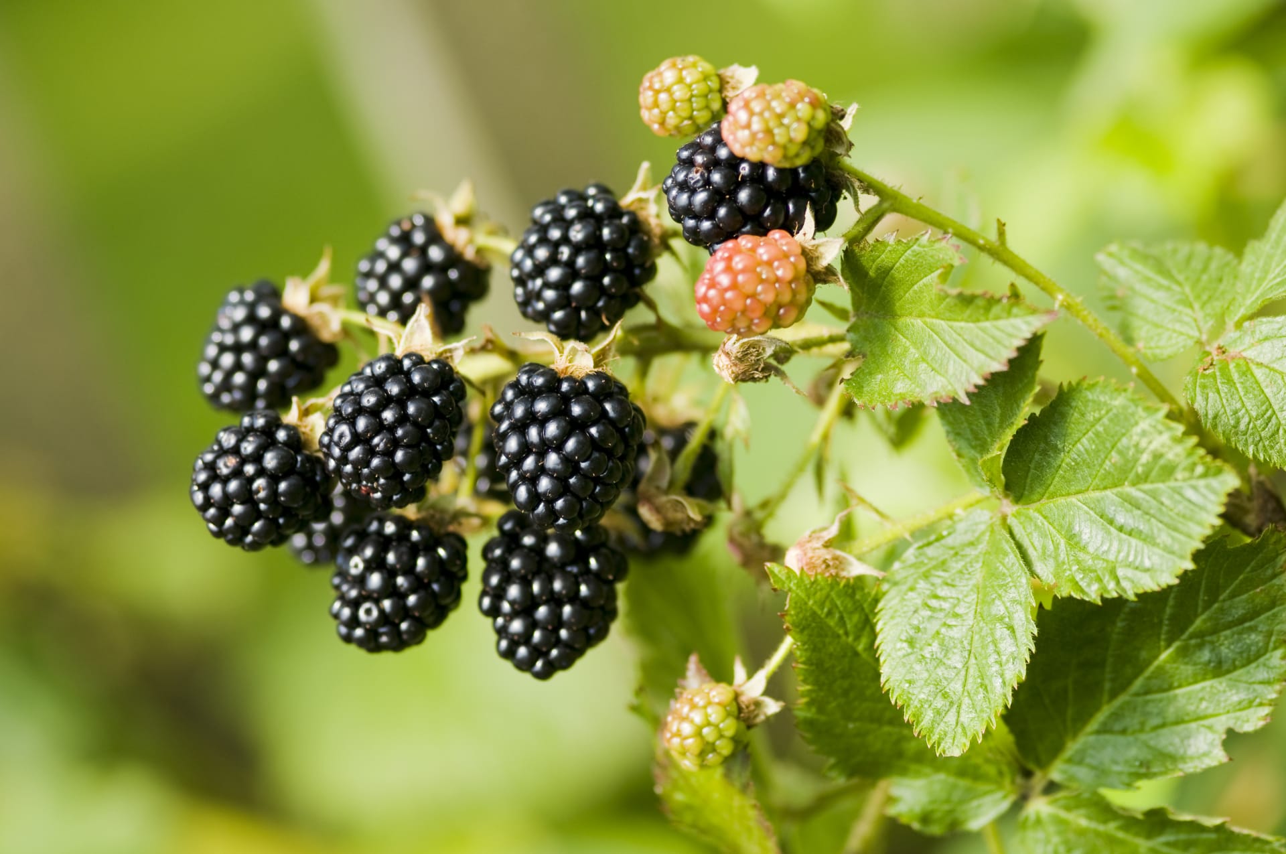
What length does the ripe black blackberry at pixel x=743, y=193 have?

2.2 centimeters

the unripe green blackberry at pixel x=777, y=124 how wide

1.0 centimeters

